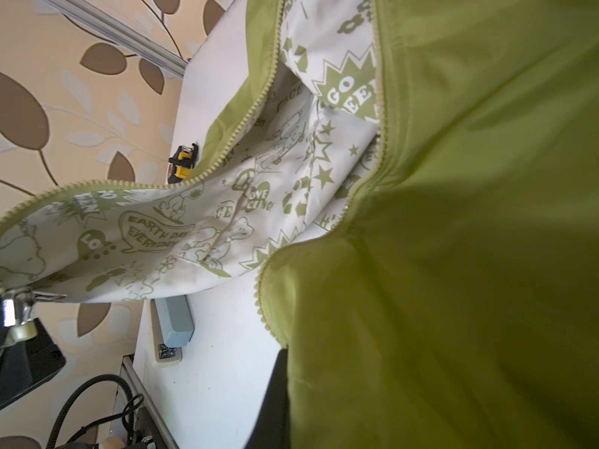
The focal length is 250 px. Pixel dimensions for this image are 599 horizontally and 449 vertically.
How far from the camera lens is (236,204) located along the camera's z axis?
8.93 inches

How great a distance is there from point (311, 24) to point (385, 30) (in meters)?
0.054

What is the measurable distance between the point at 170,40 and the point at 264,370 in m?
0.767

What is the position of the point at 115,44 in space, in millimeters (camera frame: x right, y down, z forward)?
(-474, -434, 624)

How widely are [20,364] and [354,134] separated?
0.286 m

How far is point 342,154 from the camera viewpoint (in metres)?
0.168

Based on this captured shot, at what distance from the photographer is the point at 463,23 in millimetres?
113

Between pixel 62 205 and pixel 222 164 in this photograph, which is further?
pixel 222 164

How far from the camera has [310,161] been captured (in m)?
0.183

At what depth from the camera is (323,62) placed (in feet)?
0.529

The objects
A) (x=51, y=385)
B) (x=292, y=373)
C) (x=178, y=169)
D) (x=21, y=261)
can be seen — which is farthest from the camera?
(x=51, y=385)

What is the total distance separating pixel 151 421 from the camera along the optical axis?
411mm

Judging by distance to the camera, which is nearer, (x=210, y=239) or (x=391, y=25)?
(x=391, y=25)

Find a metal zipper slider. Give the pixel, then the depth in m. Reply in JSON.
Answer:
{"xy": [15, 307], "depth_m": 0.158}

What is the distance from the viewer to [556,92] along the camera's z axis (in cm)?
10.2

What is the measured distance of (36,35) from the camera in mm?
526

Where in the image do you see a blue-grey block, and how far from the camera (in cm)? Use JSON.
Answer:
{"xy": [175, 326], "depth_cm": 35.5}

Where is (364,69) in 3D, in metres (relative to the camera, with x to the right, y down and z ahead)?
(0.039, -0.087, 0.150)

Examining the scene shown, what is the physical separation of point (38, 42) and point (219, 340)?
2.386 feet
